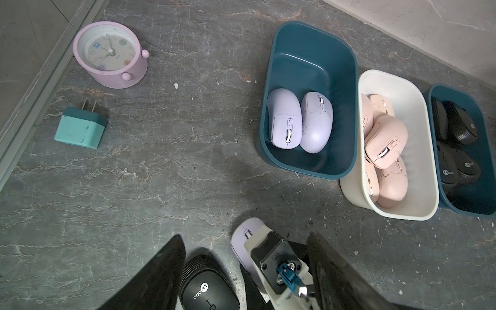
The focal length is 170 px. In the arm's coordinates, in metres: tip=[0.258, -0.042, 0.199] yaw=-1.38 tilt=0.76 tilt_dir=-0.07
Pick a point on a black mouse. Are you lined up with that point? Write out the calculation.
Black mouse: at (205, 289)
Spot straight below the gripper: (218, 214)
Offset right in the picture ~ -0.016 m
Offset up in the picture ~ -0.087 m
Picture right, in the arm's axes = (cos(yaw), sin(yaw)) = (cos(-1.38), sin(-1.38)) = (0.190, -0.982)
Picture up, in the arm's axes = (-sin(yaw), cos(yaw)) = (0.982, 0.190)
Move = offset right * picture right + offset up * picture up = -0.016 * (0.190, -0.982) + (-0.087) * (0.982, 0.190) = (-0.088, -0.001) m
Target = tip + move = (0.258, -0.042) + (-0.088, -0.001) = (0.170, -0.043) m
Distance to move = sqrt((-0.088)**2 + (-0.001)**2) = 0.088 m
Lined up (within 0.02 m)? 0.088 >= 0.02, so no
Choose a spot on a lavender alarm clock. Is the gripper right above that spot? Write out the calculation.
Lavender alarm clock: at (109, 53)
Spot straight below the gripper: (218, 214)
Offset right in the picture ~ -0.178 m
Offset up in the picture ~ 0.223 m
Picture right, in the arm's axes = (cos(yaw), sin(yaw)) = (cos(-1.38), sin(-1.38)) = (0.190, -0.982)
Picture up, in the arm's axes = (-sin(yaw), cos(yaw)) = (0.982, 0.190)
Move = offset right * picture right + offset up * picture up = -0.178 * (0.190, -0.982) + 0.223 * (0.982, 0.190) = (0.185, 0.217) m
Target = tip + move = (0.258, -0.042) + (0.185, 0.217) = (0.443, 0.175) m
Distance to move = sqrt(0.185**2 + 0.217**2) = 0.285 m
Lined up (within 0.02 m)? 0.285 >= 0.02, so no
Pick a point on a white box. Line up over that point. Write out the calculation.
White box: at (417, 207)
Spot straight below the gripper: (218, 214)
Offset right in the picture ~ 0.347 m
Offset up in the picture ~ 0.007 m
Picture right, in the arm's axes = (cos(yaw), sin(yaw)) = (cos(-1.38), sin(-1.38)) = (0.190, -0.982)
Picture up, in the arm's axes = (-sin(yaw), cos(yaw)) = (0.982, 0.190)
Move = offset right * picture right + offset up * picture up = 0.347 * (0.190, -0.982) + 0.007 * (0.982, 0.190) = (0.073, -0.339) m
Target = tip + move = (0.258, -0.042) + (0.073, -0.339) = (0.331, -0.381) m
Distance to move = sqrt(0.073**2 + (-0.339)**2) = 0.347 m
Lined up already (within 0.02 m)? 0.347 >= 0.02, so no
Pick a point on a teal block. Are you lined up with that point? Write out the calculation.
Teal block: at (81, 125)
Spot straight below the gripper: (218, 214)
Offset right in the picture ~ -0.191 m
Offset up in the picture ~ 0.112 m
Picture right, in the arm's axes = (cos(yaw), sin(yaw)) = (cos(-1.38), sin(-1.38)) = (0.190, -0.982)
Picture up, in the arm's axes = (-sin(yaw), cos(yaw)) = (0.982, 0.190)
Move = offset right * picture right + offset up * picture up = -0.191 * (0.190, -0.982) + 0.112 * (0.982, 0.190) = (0.074, 0.209) m
Target = tip + move = (0.258, -0.042) + (0.074, 0.209) = (0.332, 0.167) m
Distance to move = sqrt(0.074**2 + 0.209**2) = 0.222 m
Lined up (within 0.02 m)? 0.222 >= 0.02, so no
